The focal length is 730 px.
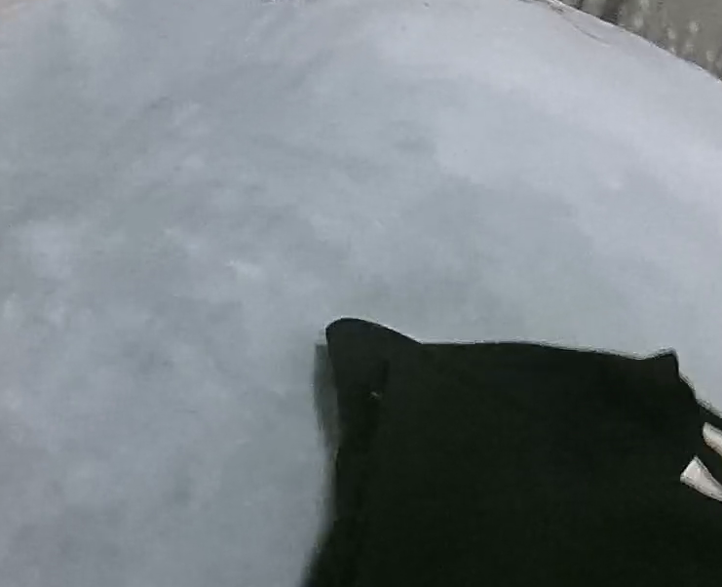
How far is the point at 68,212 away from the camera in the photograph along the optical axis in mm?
250

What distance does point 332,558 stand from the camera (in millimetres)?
168

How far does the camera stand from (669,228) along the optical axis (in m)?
0.461

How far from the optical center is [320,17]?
2.032ft

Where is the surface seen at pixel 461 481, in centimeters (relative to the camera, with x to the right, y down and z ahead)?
(2.8, 5.1, 19.7)

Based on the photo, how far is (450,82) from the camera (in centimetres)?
56.3

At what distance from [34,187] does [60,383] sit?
102mm

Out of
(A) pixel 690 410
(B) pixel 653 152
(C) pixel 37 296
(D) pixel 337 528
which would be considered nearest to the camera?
(D) pixel 337 528

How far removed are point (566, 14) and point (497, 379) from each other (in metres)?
1.096

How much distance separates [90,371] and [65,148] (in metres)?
0.131

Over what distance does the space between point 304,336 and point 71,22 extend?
0.969 feet

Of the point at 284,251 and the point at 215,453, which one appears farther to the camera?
the point at 284,251

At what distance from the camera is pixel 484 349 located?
259 mm

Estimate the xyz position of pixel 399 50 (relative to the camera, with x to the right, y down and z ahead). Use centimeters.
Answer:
(3.4, -21.1, 60.3)

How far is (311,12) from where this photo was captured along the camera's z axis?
631 mm

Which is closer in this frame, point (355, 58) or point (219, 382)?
point (219, 382)

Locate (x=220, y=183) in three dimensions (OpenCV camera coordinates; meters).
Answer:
(-0.058, -0.047, 0.302)

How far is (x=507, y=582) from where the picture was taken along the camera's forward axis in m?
0.172

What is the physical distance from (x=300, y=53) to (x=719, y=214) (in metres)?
0.345

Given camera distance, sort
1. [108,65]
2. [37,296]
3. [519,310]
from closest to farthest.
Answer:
[37,296] → [519,310] → [108,65]

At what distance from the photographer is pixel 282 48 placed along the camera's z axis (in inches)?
19.52

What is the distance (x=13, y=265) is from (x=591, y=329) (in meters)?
0.235

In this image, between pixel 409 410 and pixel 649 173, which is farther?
pixel 649 173
